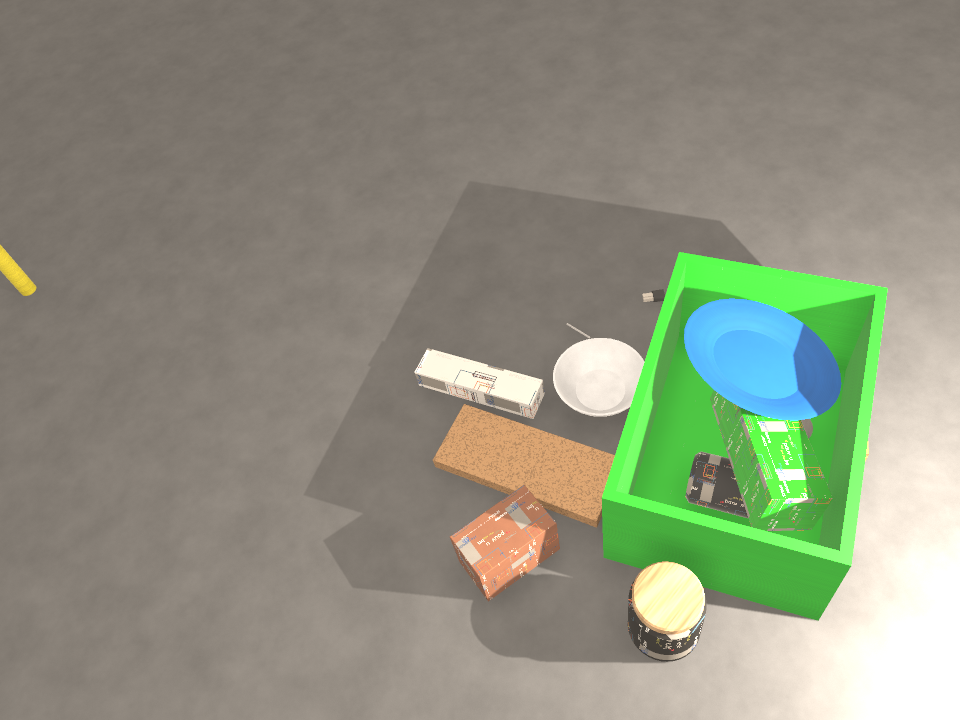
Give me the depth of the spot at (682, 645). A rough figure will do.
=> 919 millimetres
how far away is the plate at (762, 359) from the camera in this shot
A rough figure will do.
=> 1041 millimetres
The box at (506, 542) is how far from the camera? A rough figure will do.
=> 995 millimetres
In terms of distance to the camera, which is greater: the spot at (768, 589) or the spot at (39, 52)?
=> the spot at (39, 52)
